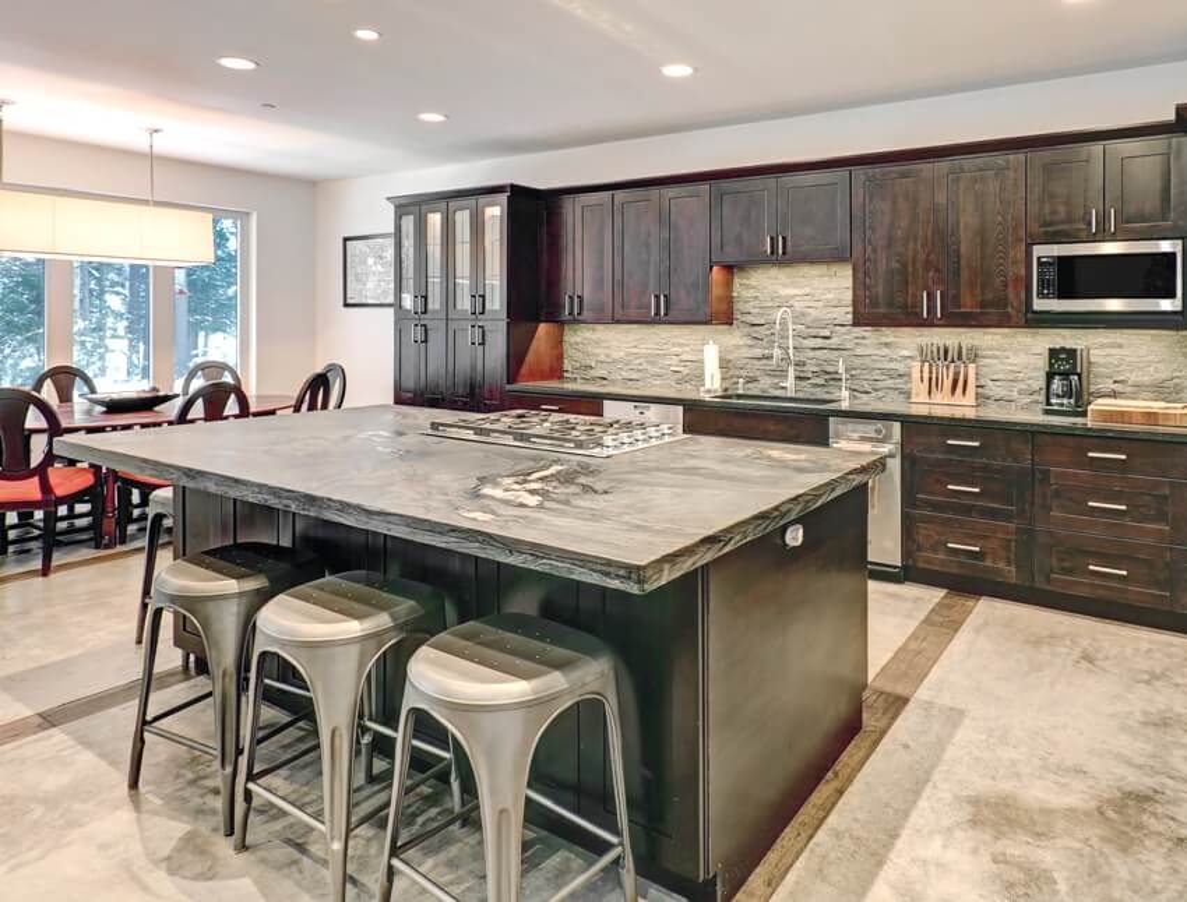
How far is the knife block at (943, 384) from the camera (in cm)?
463.3
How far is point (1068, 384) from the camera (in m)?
4.199
